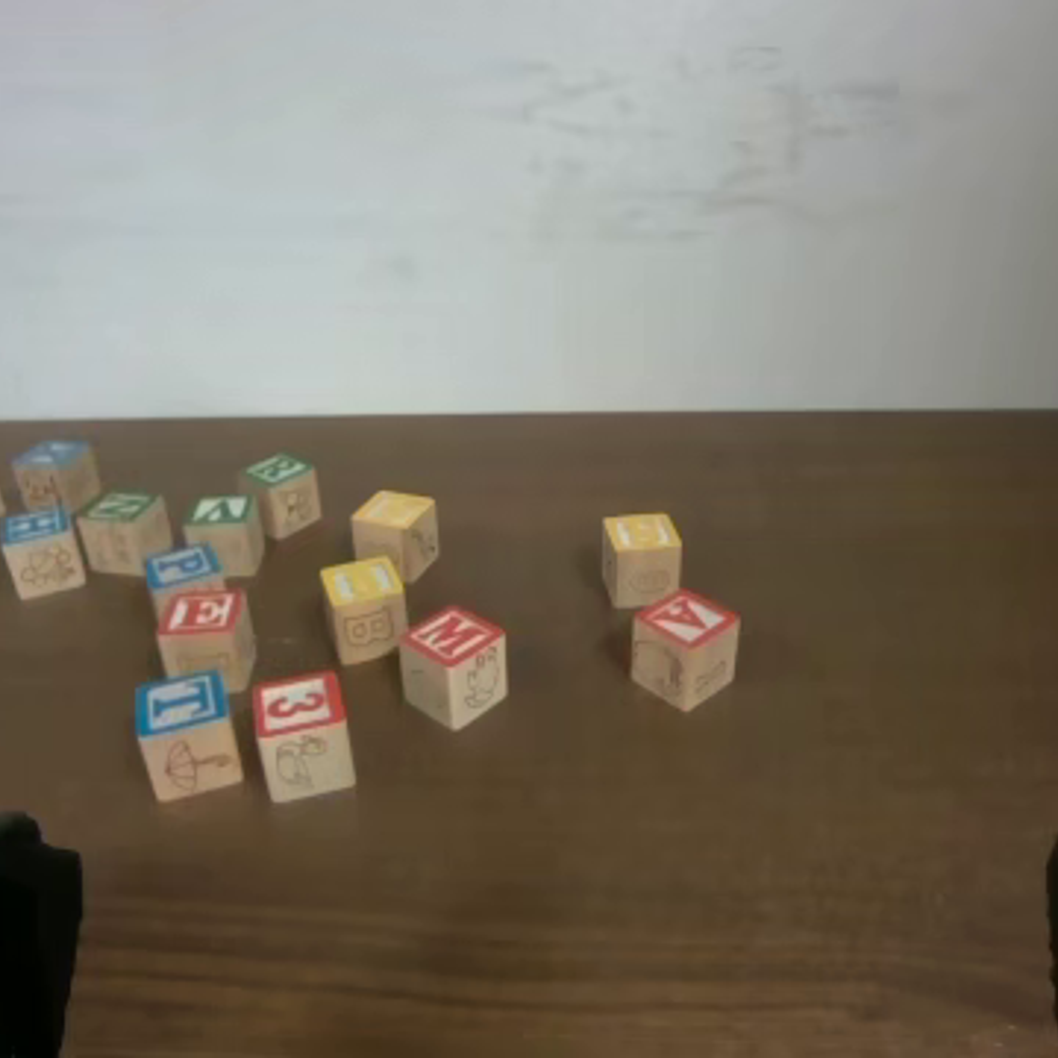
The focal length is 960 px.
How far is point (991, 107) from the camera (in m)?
0.53
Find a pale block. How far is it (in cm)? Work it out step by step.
Pixel: (304, 745)
Edge pixels: (291, 681), (315, 796)
Span in the image = √((315 - 291)² + (796 - 681)²) = 117 px
Real span ≈ 4.1 cm
Distance from the camera = focal length · real span / span in the image = 960 · 4.1 / 117 = 33.6 cm
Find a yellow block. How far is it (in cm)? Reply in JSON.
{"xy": [357, 583], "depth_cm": 39.9}
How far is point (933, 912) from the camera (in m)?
0.29
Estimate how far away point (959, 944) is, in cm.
27.7
